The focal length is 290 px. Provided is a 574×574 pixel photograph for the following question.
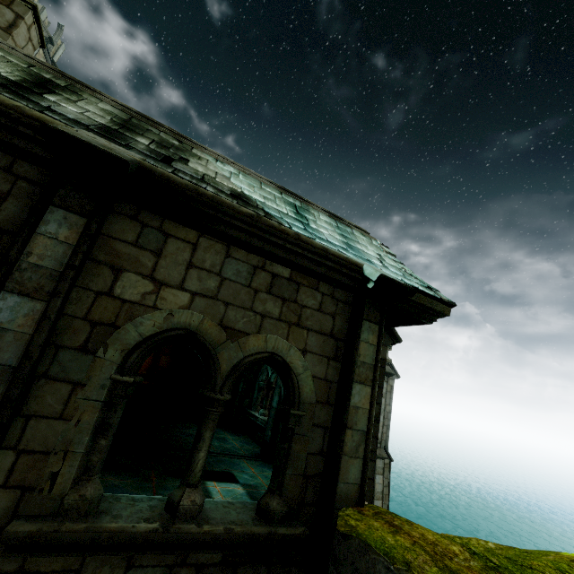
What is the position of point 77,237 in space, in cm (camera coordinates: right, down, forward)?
(-206, -49, 282)

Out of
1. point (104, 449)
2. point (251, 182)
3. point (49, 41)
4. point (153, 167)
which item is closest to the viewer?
point (104, 449)

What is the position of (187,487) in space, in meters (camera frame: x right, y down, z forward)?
(-1.04, 2.11, 3.02)

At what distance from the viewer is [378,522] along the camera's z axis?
3.19 metres

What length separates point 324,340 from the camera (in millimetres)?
4027

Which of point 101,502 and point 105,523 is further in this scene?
point 101,502

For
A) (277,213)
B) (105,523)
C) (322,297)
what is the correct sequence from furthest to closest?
(277,213) > (322,297) > (105,523)

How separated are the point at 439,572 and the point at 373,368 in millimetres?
2090

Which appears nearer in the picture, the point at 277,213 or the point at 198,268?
the point at 198,268

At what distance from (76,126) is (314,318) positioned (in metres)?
3.67

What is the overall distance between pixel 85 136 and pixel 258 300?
2.50 metres

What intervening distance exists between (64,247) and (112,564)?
2953 millimetres

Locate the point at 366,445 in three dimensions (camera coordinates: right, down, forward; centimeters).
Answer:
(106, 210, 382)

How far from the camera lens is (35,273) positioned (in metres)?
2.62

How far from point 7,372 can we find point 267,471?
7.41 m

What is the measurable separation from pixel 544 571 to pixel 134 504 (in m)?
4.21

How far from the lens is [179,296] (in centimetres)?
328

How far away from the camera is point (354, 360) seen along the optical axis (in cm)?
395

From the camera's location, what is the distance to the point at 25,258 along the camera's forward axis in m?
2.61

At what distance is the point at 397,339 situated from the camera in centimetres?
738

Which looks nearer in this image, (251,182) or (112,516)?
(112,516)

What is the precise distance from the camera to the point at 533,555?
3.59 metres

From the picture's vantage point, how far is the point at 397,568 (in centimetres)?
253
